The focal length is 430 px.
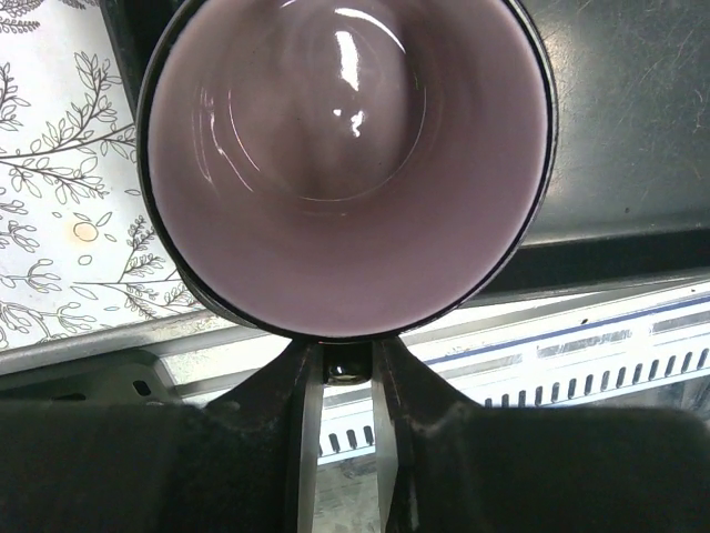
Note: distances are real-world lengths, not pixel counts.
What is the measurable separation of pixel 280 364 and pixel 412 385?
3.2cm

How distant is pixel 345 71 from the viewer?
14.2 cm

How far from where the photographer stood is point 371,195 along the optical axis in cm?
15.7

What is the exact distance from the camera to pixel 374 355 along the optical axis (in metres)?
0.114

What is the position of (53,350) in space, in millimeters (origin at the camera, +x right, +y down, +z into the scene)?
(-145, 37, 204)

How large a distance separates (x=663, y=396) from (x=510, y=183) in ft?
0.874

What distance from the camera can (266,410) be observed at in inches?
2.87

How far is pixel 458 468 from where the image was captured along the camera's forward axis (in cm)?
3.3

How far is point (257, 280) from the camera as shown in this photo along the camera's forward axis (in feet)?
0.381

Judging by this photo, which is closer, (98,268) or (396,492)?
(396,492)

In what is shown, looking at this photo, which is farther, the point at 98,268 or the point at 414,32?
the point at 98,268

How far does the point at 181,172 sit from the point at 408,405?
7.4cm

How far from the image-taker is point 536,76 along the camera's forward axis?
0.309 ft

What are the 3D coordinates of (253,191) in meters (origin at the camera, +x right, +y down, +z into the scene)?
(-0.034, -0.026, 0.139)

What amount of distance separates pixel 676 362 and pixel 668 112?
0.550 feet

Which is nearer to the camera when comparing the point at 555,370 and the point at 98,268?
the point at 98,268

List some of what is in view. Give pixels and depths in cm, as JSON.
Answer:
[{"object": "lilac cup", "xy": [345, 167], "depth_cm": 15.6}]

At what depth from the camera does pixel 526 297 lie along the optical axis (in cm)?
19.6
